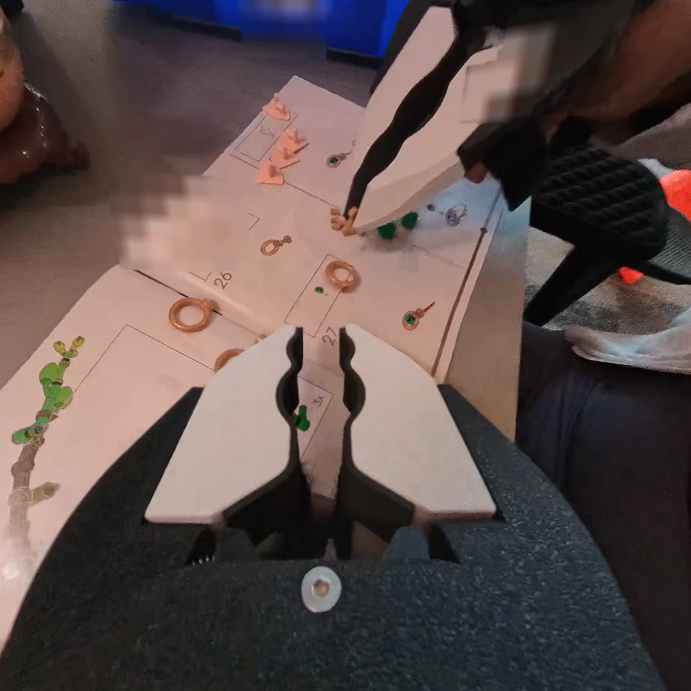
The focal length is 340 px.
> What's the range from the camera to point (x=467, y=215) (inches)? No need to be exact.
9in.
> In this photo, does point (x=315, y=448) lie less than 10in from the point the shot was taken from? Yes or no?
Yes.
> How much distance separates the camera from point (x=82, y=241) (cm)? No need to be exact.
17cm.
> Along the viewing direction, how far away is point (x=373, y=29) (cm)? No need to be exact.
25cm.
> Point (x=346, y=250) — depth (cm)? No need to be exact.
20cm.
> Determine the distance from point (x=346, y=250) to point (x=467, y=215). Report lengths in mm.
91mm.
